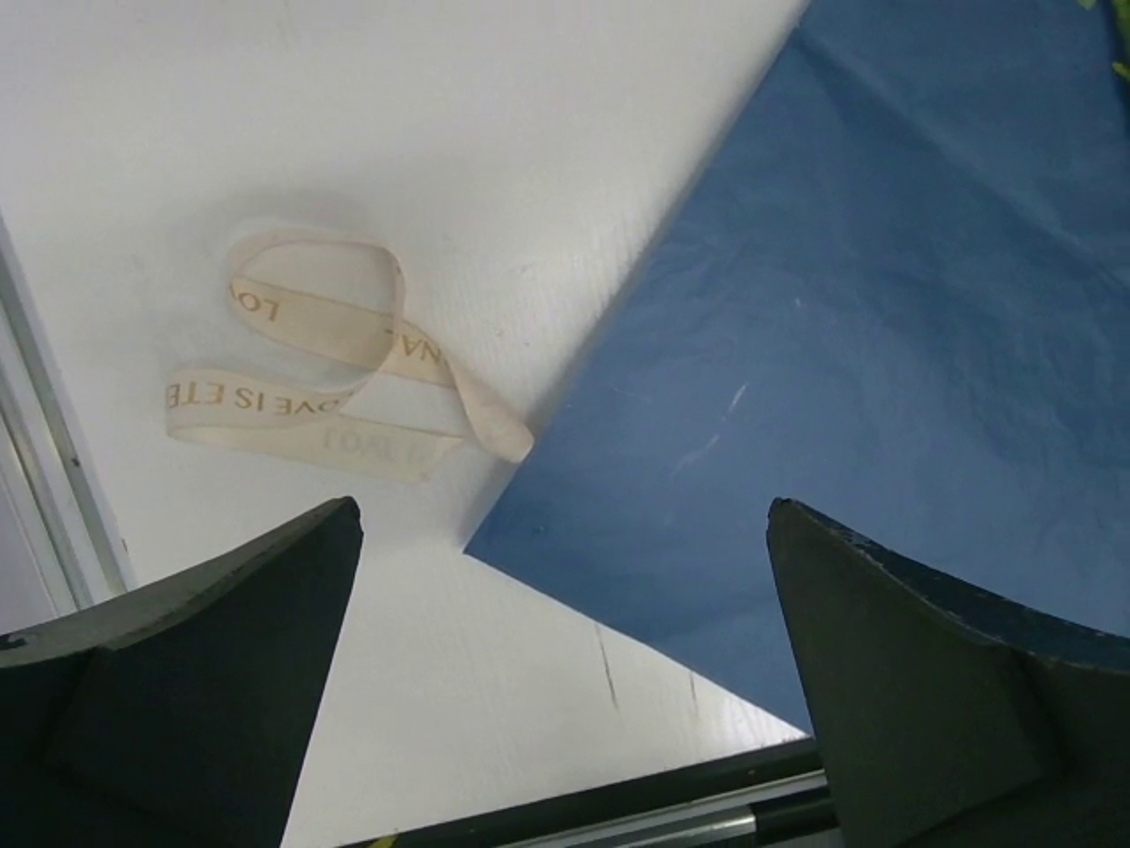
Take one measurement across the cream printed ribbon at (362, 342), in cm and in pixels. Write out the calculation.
Real span ≈ 10.2 cm
Opposite edges: (340, 469), (380, 246)
Span in pixels = sqrt((380 - 340)^2 + (469 - 246)^2) = 227 px
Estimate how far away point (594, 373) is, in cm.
31.3
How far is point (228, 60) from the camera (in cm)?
28.2
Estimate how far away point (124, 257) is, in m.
0.29
